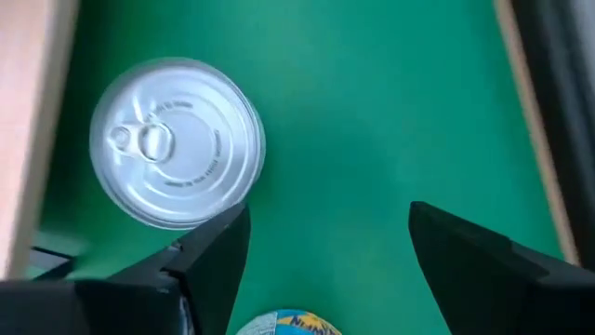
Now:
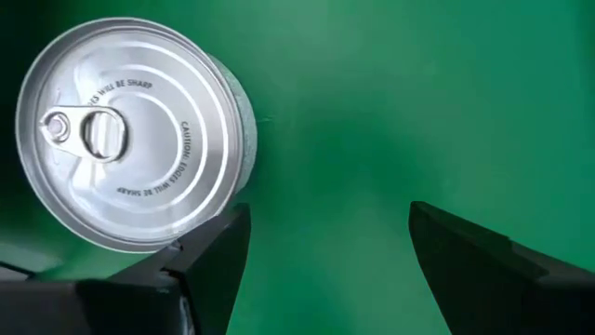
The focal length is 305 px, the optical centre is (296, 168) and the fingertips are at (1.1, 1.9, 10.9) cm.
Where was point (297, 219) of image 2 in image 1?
[297, 205]
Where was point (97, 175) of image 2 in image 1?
[149, 172]
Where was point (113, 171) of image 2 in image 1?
[162, 169]
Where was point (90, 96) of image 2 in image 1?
[146, 114]
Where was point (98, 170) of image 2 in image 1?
[149, 169]
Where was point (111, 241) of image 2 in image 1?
[156, 222]
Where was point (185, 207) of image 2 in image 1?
[216, 193]
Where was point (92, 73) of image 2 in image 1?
[149, 99]
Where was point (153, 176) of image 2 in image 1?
[193, 171]
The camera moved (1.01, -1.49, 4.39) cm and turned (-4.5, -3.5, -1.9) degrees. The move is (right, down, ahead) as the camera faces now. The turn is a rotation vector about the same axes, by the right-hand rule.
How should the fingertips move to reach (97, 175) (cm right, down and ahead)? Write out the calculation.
In image 1: (149, 172)
Lens distortion: small
Without the rotation = (149, 172) rotated by (4.5, 3.5, 1.9) degrees = (171, 144)
Parallax in x = 171 - 97 = 74 px
Pixels from centre = 171 - 296 = -125 px
Depth = (focal length * move right - pixels from centre * move ahead) / parallax = (305 * 1.01 - (-125) * 4.39) / 74 = (308.05 - (-548.75)) / 74 = 856.8 / 74 = 11.6 cm
Right of the camera = (x - centre x) * depth / focal length = (97 - 296) * 11.6 / 305 = -7.6 cm
Down from the camera = (y - centre y) * depth / focal length = (175 - 168) * 11.6 / 305 = 0.3 cm
From the fingertips = (right, down, depth) - fingertips = (-7.6, 0.3, 11.6) - (1.1, 1.9, 10.9) = (-8.7, -1.6, 0.7) cm
Between the fingers? no
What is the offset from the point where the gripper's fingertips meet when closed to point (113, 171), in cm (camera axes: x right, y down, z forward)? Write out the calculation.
In image 1: (162, 169)
Lens distortion: small
Without the rotation = (162, 169) rotated by (4.5, 3.5, 1.9) degrees = (184, 141)
Parallax in x = 184 - 113 = 71 px
Pixels from centre = 184 - 296 = -112 px
Depth = (focal length * move right - pixels from centre * move ahead) / parallax = (305 * 1.01 - (-112) * 4.39) / 71 = (308.05 - (-491.68)) / 71 = 799.73 / 71 = 11.3 cm
Right of the camera = (x - centre x) * depth / focal length = (113 - 296) * 11.3 / 305 = -6.8 cm
Down from the camera = (y - centre y) * depth / focal length = (171 - 168) * 11.3 / 305 = 0.1 cm
From the fingertips = (right, down, depth) - fingertips = (-6.8, 0.1, 11.3) - (1.1, 1.9, 10.9) = (-7.9, -1.8, 0.4) cm
Between the fingers? no
